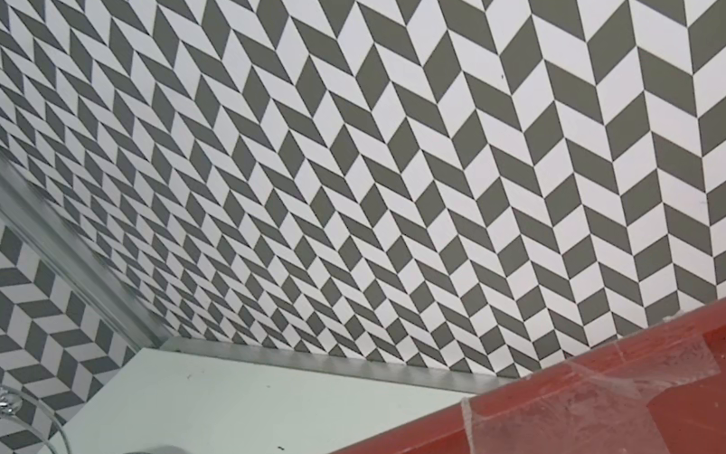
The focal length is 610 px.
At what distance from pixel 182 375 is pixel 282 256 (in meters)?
0.20

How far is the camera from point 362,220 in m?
0.47

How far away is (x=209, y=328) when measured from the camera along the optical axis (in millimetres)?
745

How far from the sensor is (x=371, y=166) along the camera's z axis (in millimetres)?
436

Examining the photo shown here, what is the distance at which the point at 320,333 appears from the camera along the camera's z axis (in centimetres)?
61.0

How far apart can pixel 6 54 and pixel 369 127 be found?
1.118 ft

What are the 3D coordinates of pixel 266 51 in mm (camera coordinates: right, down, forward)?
(-53, -98, 429)

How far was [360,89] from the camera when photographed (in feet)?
1.32

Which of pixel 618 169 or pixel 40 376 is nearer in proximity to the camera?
pixel 618 169

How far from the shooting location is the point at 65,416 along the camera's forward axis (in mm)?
792

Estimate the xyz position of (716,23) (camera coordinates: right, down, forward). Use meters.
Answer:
(0.155, -0.085, 0.256)

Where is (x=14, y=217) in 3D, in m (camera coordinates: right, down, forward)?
(-0.348, 0.001, 0.756)

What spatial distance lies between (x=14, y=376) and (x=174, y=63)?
44.8 centimetres

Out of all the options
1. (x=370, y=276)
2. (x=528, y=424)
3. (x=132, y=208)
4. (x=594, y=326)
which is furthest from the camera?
(x=132, y=208)

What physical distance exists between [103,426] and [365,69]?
45.8 centimetres

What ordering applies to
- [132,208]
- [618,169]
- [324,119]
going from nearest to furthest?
[618,169] < [324,119] < [132,208]

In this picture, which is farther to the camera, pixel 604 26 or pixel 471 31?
pixel 471 31

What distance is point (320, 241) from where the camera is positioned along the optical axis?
1.711ft

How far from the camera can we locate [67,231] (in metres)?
0.78

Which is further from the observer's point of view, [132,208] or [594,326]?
[132,208]

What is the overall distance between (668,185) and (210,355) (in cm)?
55.5

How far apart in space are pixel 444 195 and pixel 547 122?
0.10m

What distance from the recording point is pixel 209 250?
0.63 meters
